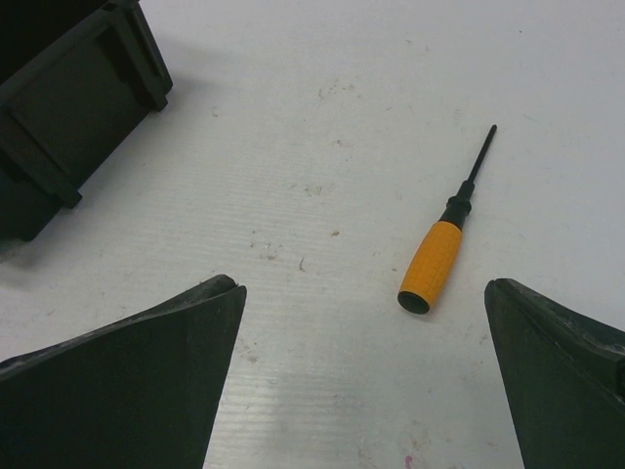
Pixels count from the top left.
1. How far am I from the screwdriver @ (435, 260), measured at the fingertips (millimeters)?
about 94 millimeters
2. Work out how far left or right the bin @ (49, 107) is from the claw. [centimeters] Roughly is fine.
17 centimeters left
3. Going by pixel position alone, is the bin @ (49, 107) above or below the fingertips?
above
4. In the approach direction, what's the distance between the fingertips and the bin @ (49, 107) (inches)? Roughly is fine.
about 4 inches
